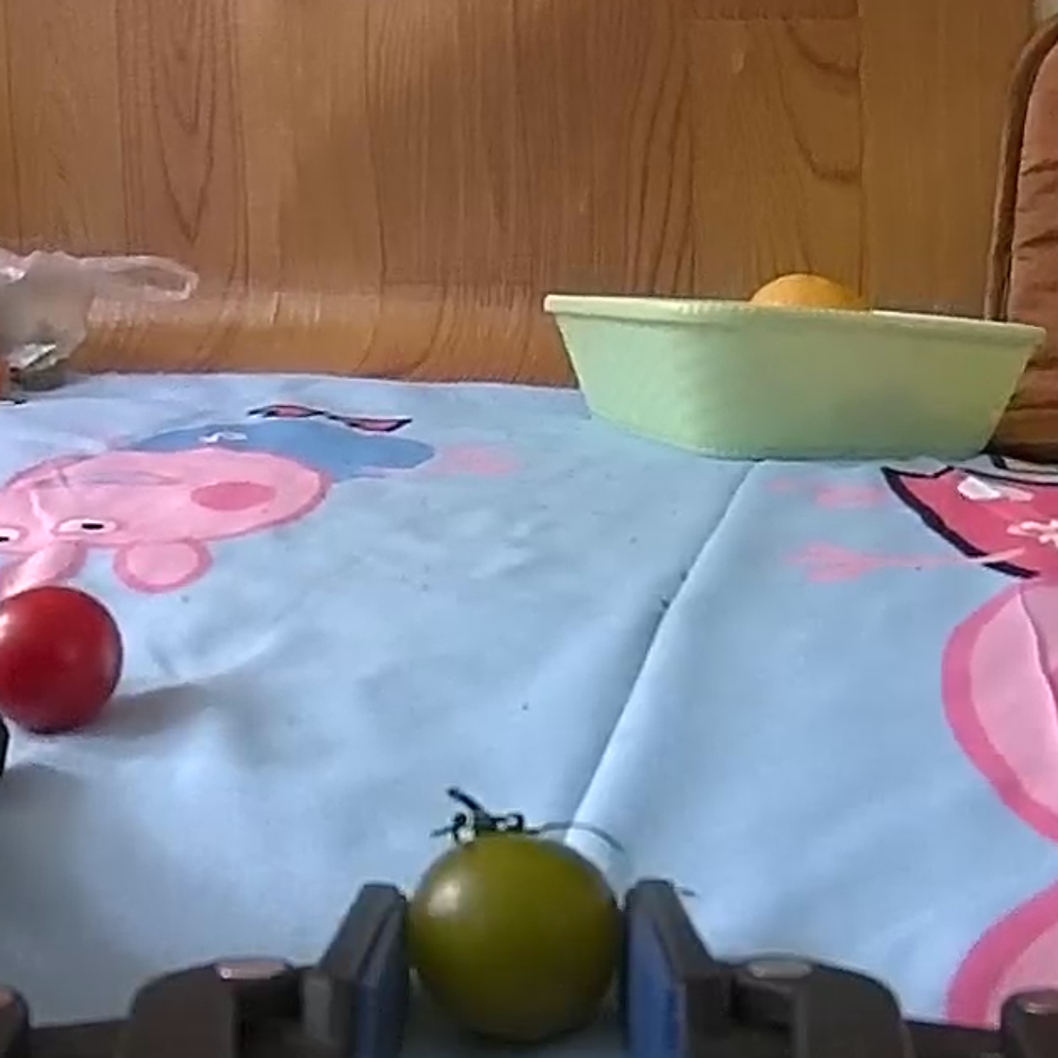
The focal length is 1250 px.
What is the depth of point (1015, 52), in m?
0.542
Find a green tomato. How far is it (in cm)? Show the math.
Position in the image: (515, 941)
Edge pixels: (474, 1037), (553, 827)
Size in pixels = sqrt((553 - 474)^2 + (1037 - 827)^2) = 224 px
True size: about 2.5 cm
Distance = focal length * true size / size in pixels = 1250 * 2.5 / 224 = 14.0 cm
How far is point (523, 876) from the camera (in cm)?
13.5
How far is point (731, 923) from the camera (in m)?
0.172
